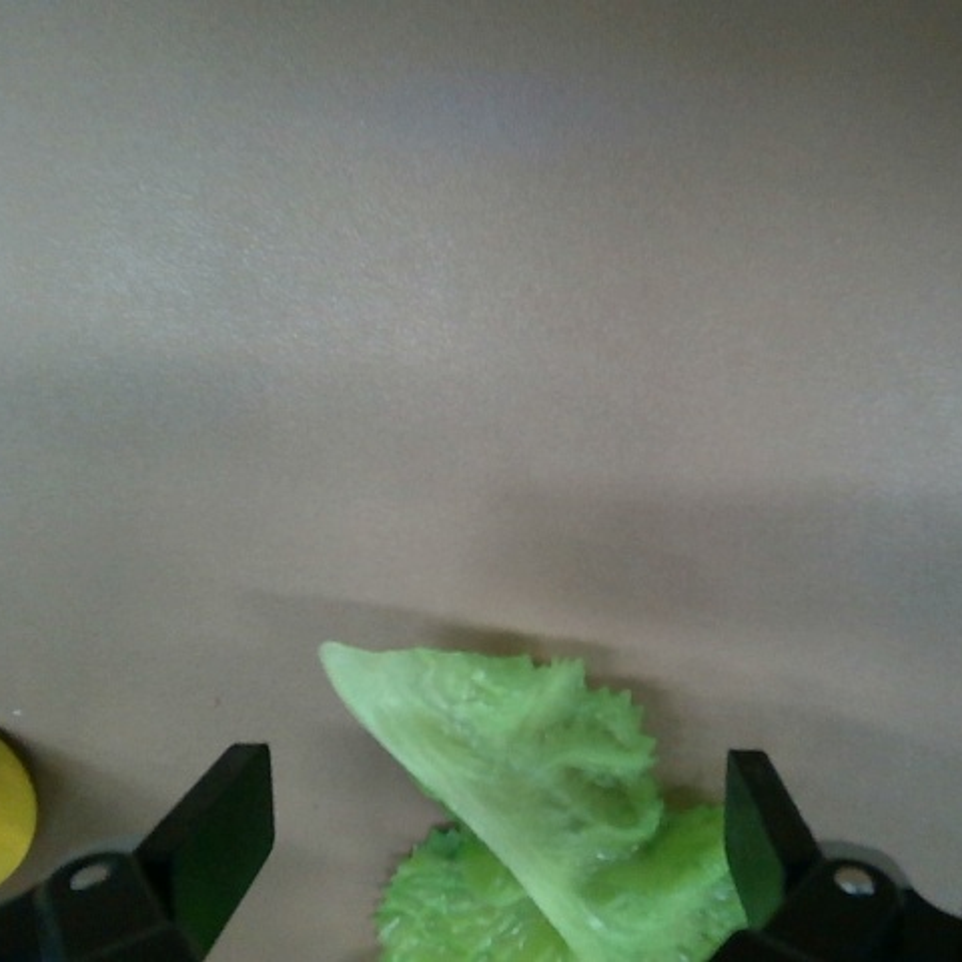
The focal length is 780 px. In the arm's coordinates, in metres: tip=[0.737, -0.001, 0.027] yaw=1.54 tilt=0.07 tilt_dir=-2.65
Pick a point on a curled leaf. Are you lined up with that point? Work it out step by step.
Curled leaf: pixel (532, 802)
Where the gripper would land: (505, 766)
Offset right in the image ≈ 0.005 m
Offset up in the image ≈ -0.006 m
Image right, in the arm's axes = (cos(yaw), sin(yaw)) = (cos(1.54), sin(1.54)) = (0.031, 1.000)
Image up, in the arm's axes = (-sin(yaw), cos(yaw)) = (-1.000, 0.031)
Move = offset right × image right + offset up × image up = 0.005 × (0.031, 1.000) + (-0.006) × (-1.000, 0.031) = (0.006, 0.005) m
New position = tip + move = (0.737, -0.001) + (0.006, 0.005) = (0.743, 0.004) m
Distance to move = √(0.006² + 0.005²) = 0.008 m
Lined up (within 0.02 m)? 0.008 < 0.02, so yes
